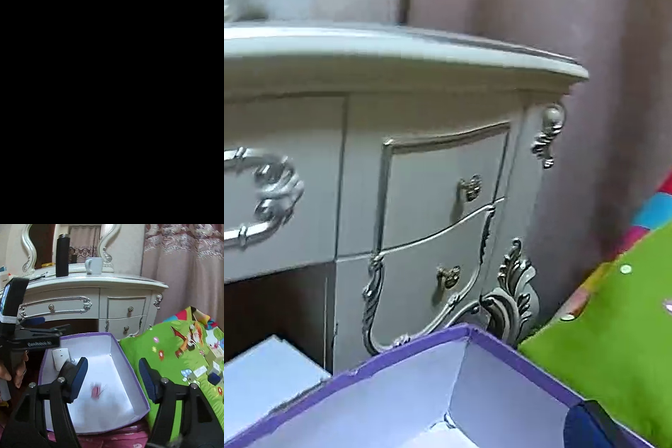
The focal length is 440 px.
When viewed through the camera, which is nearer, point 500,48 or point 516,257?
point 500,48

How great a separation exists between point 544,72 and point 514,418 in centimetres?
36.1

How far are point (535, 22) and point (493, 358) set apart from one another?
58.3 centimetres

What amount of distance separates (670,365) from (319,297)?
1.033 feet

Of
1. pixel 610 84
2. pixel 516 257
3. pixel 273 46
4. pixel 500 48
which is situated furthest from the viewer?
pixel 610 84

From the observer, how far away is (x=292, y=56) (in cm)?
24.6

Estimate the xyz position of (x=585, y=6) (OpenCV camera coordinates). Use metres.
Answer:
(0.247, -0.375, 0.663)

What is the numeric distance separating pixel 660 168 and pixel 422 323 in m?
0.48

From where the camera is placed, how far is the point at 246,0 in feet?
0.99

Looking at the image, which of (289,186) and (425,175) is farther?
(425,175)

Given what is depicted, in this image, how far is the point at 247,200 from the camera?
302mm

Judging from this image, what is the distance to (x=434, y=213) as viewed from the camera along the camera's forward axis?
17.41 inches

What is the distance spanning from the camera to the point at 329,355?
42.7 cm

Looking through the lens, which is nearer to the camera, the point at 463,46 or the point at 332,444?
the point at 332,444

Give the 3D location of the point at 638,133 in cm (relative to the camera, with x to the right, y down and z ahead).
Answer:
(33.0, -16.0, 69.2)

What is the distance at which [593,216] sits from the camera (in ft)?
2.59

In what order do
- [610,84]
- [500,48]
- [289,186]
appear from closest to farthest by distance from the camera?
1. [289,186]
2. [500,48]
3. [610,84]

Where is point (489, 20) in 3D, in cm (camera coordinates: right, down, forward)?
(8.3, -36.0, 71.6)

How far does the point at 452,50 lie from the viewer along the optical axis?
0.32 m

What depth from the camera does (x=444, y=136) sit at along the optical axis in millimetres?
404

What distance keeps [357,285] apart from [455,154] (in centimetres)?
16.0

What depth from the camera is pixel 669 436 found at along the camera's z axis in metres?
0.24

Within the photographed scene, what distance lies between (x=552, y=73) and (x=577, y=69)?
6.3cm
